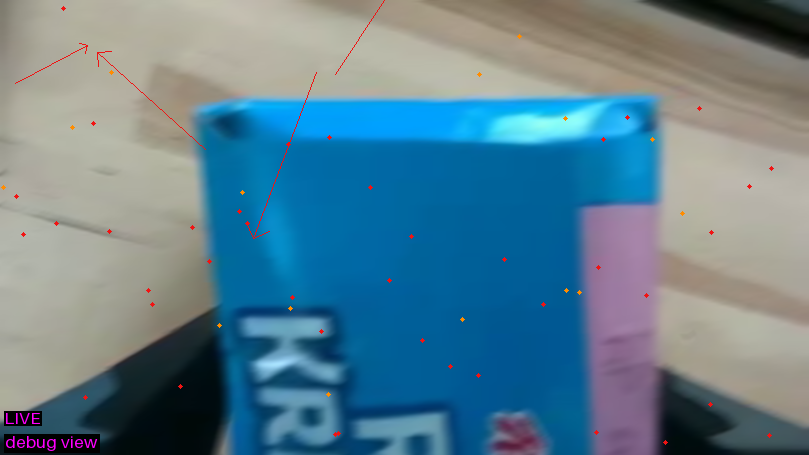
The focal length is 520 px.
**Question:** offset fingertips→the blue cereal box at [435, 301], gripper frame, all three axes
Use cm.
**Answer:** right 0.2 cm; up 2.8 cm; back 4.3 cm

